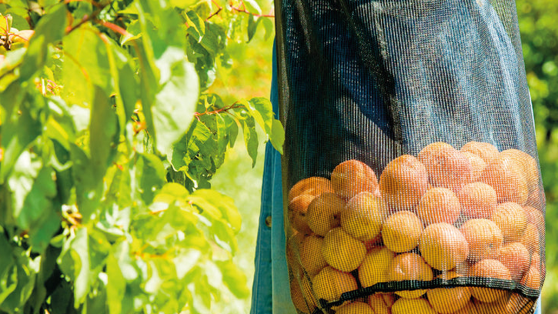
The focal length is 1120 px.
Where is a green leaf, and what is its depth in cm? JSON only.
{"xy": [174, 98], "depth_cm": 94.8}
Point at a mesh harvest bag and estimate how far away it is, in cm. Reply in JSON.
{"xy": [404, 123], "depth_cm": 123.2}
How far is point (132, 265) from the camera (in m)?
0.977
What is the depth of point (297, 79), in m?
1.332
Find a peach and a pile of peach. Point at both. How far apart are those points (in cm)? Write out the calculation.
Peach: pixel (403, 182), depth ≈ 121.1 cm
Pile of peach: pixel (415, 245), depth ≈ 119.8 cm
Gap in the image plane ≈ 6.8 cm
Depth gap = 121.1 − 119.8 = 1.3 cm
Distance = √(gap in the image plane² + depth gap²) = √(6.8² + 1.3²) = 6.9 cm
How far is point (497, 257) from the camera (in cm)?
121.7
